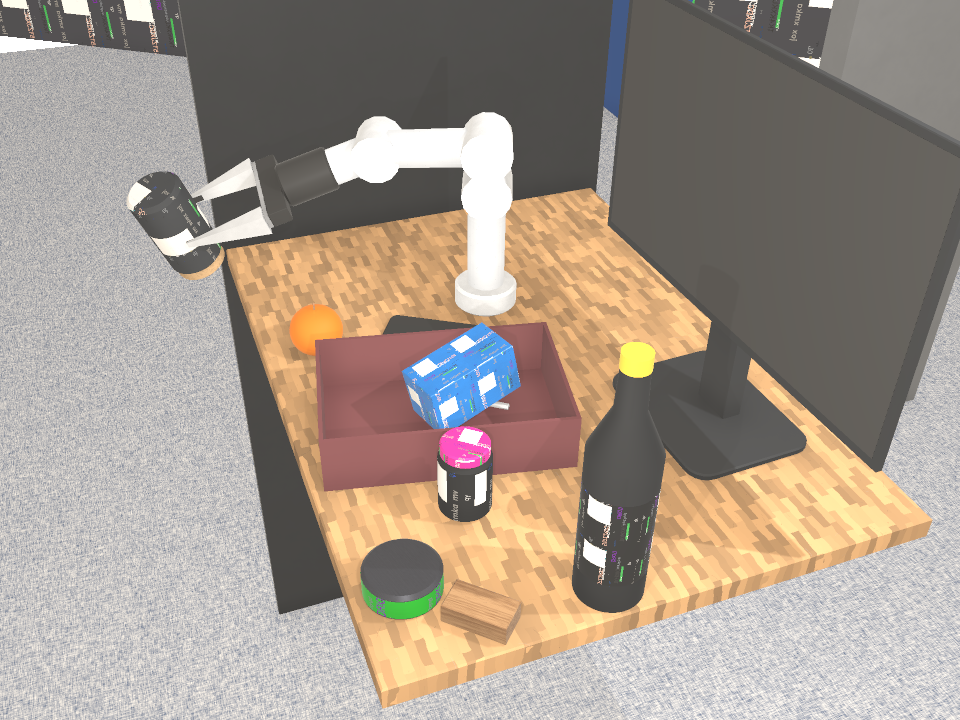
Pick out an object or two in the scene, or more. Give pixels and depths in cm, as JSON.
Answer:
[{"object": "bottle", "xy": [620, 492], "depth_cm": 91.9}, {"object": "can", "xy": [402, 579], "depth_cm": 100.5}]

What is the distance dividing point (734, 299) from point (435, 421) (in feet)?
1.246

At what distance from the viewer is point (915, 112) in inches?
84.26

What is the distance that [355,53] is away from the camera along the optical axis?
1.495 metres

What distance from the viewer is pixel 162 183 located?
1363mm

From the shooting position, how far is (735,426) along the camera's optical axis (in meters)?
1.243

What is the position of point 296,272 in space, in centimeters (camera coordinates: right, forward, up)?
(-28.4, 154.5, 13.5)

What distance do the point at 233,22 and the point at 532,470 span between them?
76.3 centimetres

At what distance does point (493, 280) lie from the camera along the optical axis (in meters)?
1.437

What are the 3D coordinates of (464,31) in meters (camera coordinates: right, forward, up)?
(-0.024, 1.538, 0.505)

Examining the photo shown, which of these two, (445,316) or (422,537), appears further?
(445,316)

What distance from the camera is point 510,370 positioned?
1.233m

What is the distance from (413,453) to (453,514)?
0.285 ft

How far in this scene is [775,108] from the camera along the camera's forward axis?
39.79 inches

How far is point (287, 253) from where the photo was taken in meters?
1.591

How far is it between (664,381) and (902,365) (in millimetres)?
417

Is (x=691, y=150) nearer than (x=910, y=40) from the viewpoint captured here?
Yes

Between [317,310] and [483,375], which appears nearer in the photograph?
[483,375]
